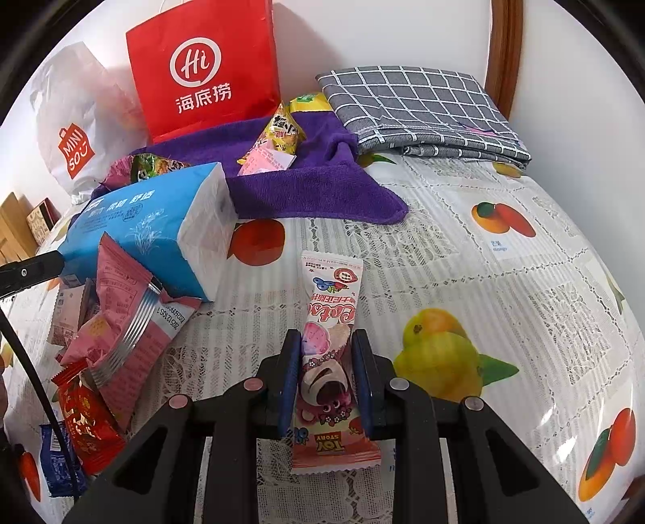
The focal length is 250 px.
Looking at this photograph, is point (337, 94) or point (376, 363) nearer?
point (376, 363)

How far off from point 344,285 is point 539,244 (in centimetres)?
19.6

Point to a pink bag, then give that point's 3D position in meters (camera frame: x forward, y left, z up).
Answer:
(120,334), at (0.083, 0.096, -0.028)

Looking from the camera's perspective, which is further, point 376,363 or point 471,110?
point 471,110

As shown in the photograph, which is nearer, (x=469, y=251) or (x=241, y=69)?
(x=469, y=251)

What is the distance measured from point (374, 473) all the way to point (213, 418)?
7.2 cm

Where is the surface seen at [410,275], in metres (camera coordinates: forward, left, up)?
(0.155, -0.054, -0.001)

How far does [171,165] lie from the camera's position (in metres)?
0.213

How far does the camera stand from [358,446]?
0.089 m

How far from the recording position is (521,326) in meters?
0.123

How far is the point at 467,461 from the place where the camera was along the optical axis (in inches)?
1.82

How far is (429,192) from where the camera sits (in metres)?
0.220

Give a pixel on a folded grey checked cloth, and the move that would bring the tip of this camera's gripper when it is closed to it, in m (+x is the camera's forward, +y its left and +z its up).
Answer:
(423, 108), offset (0.181, -0.151, 0.301)

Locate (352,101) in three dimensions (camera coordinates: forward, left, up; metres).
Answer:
(0.285, -0.033, 0.241)

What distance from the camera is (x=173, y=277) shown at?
124 mm

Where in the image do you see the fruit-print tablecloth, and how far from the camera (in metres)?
(463, 262), 0.160 metres

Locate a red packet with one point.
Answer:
[86, 427]

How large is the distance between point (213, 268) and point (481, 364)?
6.67 inches

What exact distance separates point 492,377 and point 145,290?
0.634 feet

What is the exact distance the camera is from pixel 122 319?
0.283 feet

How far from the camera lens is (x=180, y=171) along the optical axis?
14.6cm
